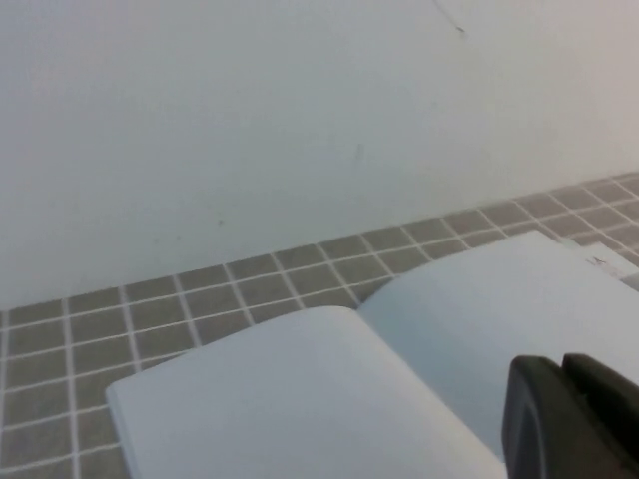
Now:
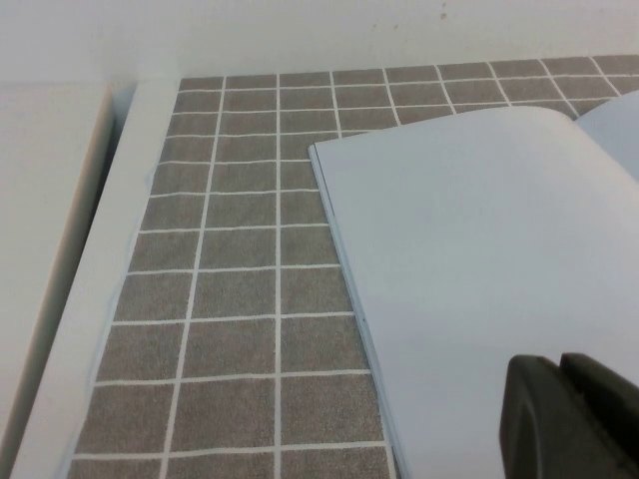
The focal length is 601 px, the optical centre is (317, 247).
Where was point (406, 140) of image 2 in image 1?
[206, 360]
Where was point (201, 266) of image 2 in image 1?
out of view
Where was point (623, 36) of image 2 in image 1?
[383, 213]
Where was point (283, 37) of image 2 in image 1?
[66, 264]
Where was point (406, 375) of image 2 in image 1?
out of view
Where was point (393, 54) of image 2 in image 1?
[184, 259]
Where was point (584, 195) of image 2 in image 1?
[372, 396]
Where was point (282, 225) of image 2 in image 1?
out of view
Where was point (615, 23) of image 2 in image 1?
[374, 205]
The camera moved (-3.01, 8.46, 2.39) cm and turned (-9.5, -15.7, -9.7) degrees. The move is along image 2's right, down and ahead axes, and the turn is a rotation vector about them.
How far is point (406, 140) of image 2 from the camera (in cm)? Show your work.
In image 1: (206, 360)
Lens distortion: small
Corrected for the turn = (206, 360) rotated by (9.5, 15.7, 9.7) degrees = (364, 252)
Disparity in y = 252 − 140 = 112 px
Pixels from centre = 252 − 247 = 5 px
Depth = (focal length × move down − pixels from centre × move ahead) / disparity = (601 × 8.46 − 5 × 2.39) / 112 = (5084.46 − 11.95) / 112 = 5072.51 / 112 = 45.3 cm
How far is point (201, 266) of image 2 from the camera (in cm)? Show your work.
In image 1: out of view, so can't triangulate
Depth by eye ≈ 35.2 cm
